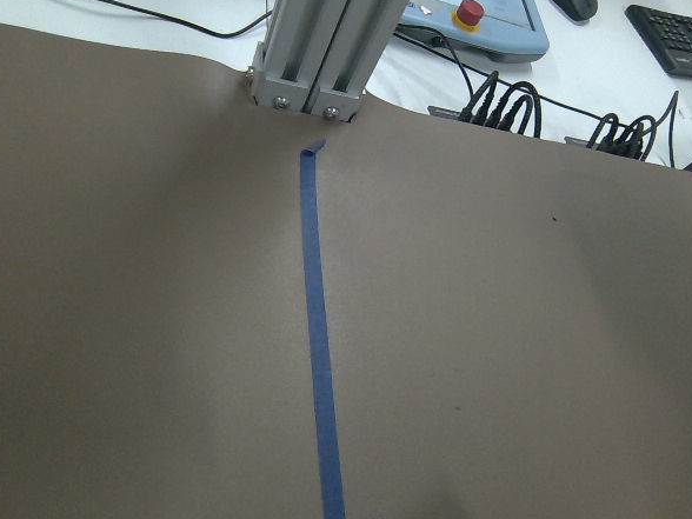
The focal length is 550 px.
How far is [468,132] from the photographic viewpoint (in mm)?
423

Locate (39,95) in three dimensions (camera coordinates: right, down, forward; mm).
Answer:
(-165, -88, 295)

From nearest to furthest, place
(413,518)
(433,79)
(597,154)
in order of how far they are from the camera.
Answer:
1. (413,518)
2. (597,154)
3. (433,79)

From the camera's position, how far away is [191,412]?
0.792 ft

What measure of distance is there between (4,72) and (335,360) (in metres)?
0.23

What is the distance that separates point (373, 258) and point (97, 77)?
191 mm

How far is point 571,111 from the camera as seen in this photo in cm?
66.3

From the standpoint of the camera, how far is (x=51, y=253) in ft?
0.83

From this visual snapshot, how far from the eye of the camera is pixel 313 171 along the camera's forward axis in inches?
13.42

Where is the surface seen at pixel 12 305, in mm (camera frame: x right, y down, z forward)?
(-144, 20, 237)

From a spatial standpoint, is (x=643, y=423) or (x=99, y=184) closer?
(x=99, y=184)

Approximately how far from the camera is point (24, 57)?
0.996 ft

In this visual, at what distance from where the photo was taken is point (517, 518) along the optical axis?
27.4 centimetres

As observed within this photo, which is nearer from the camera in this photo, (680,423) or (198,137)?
(198,137)

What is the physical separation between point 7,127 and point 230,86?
0.423ft

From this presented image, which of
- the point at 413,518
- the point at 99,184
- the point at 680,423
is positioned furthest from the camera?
the point at 680,423

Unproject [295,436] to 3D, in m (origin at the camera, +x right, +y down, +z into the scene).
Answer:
(-0.023, 0.082, 0.254)

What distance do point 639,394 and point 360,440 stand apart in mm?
201

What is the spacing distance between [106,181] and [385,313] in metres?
0.16

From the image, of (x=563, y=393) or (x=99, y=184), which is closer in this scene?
(x=99, y=184)

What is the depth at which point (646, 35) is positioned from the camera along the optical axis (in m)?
0.84

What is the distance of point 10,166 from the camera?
0.880ft

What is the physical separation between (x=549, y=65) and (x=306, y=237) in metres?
0.55
